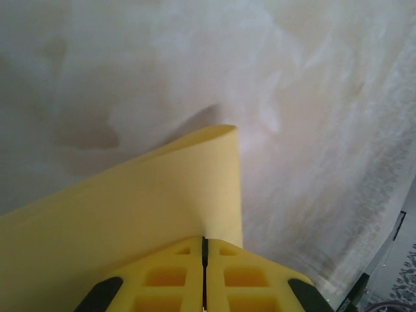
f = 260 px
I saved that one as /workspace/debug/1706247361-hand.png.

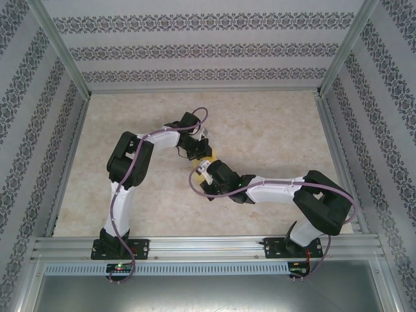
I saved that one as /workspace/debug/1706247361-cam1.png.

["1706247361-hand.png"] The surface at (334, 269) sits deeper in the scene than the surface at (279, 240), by 12.9 cm.
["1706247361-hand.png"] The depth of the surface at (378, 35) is 14.3 cm.
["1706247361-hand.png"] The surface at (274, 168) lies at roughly 11.6 cm from the camera.
